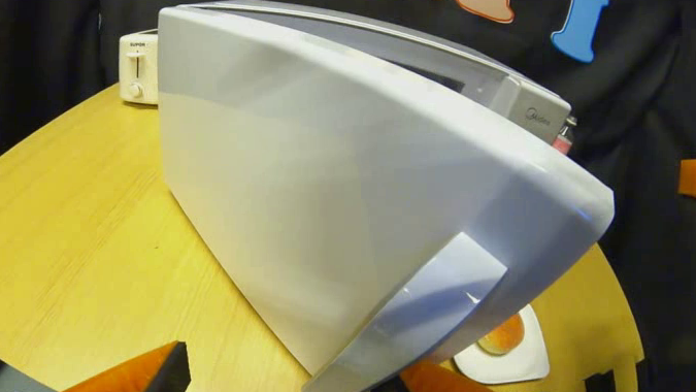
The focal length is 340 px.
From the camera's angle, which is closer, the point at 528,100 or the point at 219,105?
the point at 219,105

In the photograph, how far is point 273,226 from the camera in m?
0.183

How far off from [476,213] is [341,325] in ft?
0.355

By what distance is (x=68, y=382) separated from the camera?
5.58 inches

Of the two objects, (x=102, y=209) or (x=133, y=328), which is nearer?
(x=133, y=328)

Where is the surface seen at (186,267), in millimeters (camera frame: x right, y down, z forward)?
(-151, 78, 278)

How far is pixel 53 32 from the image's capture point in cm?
46.3

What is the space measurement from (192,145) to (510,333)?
366 millimetres

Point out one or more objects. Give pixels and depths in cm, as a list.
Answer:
- plate (520, 367): 28.1 cm
- white toaster (138, 67): 48.3 cm

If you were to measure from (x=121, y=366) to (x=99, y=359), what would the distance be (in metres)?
0.150

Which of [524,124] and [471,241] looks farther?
[524,124]

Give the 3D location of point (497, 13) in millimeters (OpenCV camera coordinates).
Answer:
(370, -465, 588)

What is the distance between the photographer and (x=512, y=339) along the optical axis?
0.284 m

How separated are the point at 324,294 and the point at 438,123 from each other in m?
0.117

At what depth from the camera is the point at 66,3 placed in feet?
1.479

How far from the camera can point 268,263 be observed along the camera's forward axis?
0.204m

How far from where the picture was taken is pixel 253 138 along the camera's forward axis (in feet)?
0.558

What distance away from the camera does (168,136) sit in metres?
0.281
